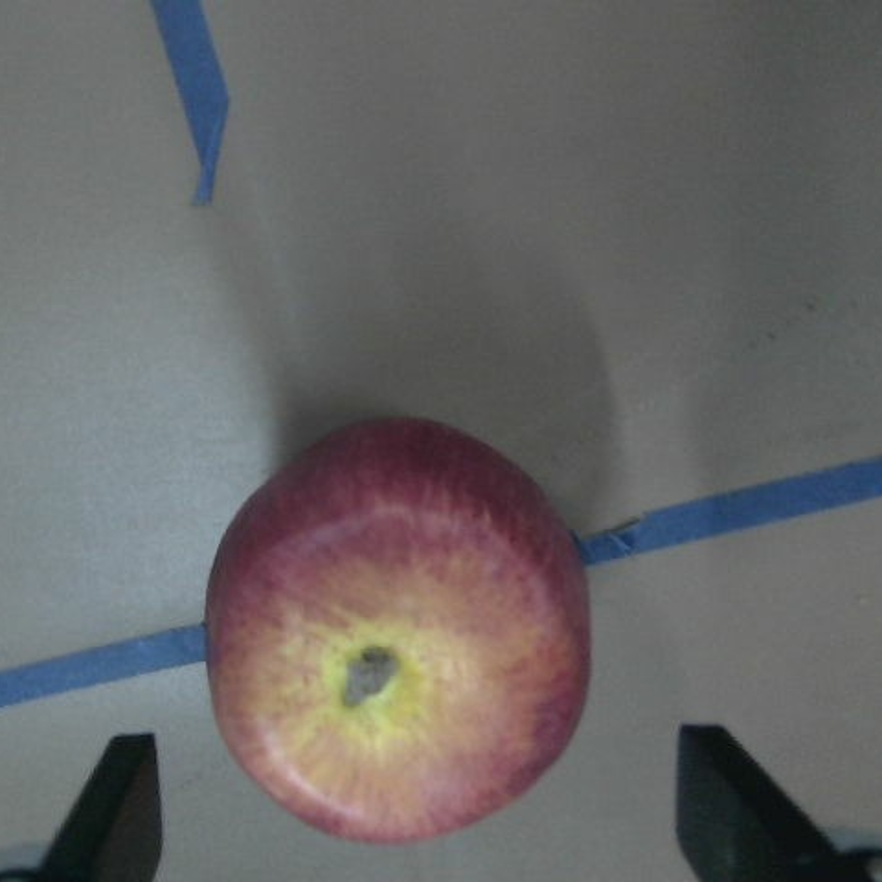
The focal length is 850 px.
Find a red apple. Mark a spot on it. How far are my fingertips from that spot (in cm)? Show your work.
Where the fingertips would meet: at (412, 748), depth ~ 16.0 cm
Red apple: at (401, 620), depth ~ 14.3 cm
Forward = object depth - fingertip depth = 14.3 - 16.0 = -1.7 cm
Right of the fingertips ~ -0.3 cm
Down from the fingertips ~ -2.8 cm
Distance = sqrt(forward**2 + right**2 + down**2) = sqrt((-1.7)**2 + (-0.3)**2 + (-2.8)**2) = 3.3 cm
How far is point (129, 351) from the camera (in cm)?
19.5
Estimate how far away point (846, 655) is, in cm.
20.5
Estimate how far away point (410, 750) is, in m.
0.15
